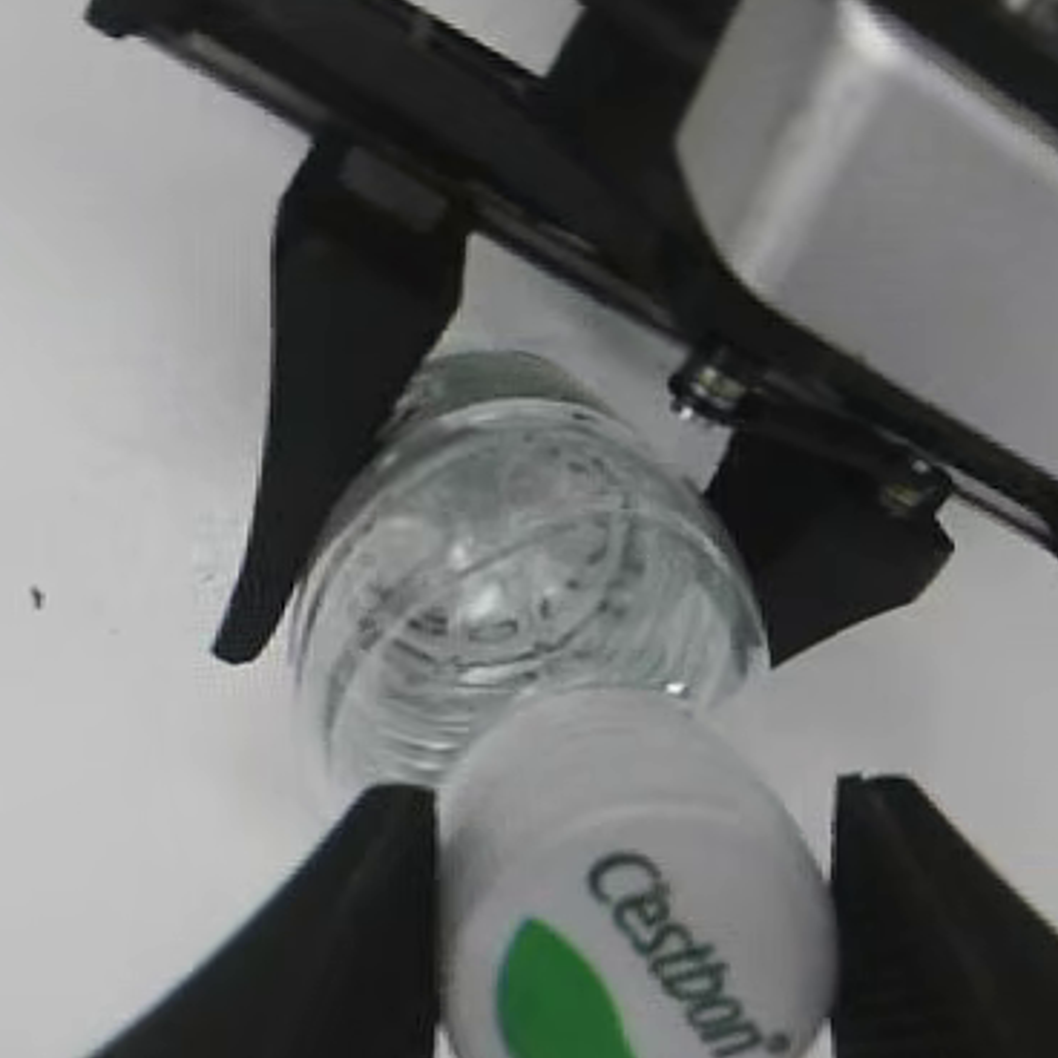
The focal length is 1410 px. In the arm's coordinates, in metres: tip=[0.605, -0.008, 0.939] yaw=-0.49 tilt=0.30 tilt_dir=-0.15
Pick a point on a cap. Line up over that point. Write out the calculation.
Cap: pixel (631, 961)
Where the gripper would land: (646, 893)
Offset right in the image ≈ -0.006 m
Offset up in the image ≈ 0.006 m (measured parallel to the ground, though from here the point appears below the landing spot)
Image right, in the arm's axes = (cos(yaw), sin(yaw)) = (cos(-0.49), sin(-0.49)) = (0.882, -0.471)
Image up, in the arm's axes = (-sin(yaw), cos(yaw)) = (0.471, 0.882)
Move = offset right · image right + offset up · image up = -0.006 · (0.882, -0.471) + 0.006 · (0.471, 0.882) = (-0.002, 0.008) m
New position = tip + move = (0.605, -0.008) + (-0.002, 0.008) = (0.603, 0.000) m
Length of the move = √((-0.002)² + 0.008²) = 0.008 m
Already lined up (within 0.02 m)? 0.008 < 0.02, so yes
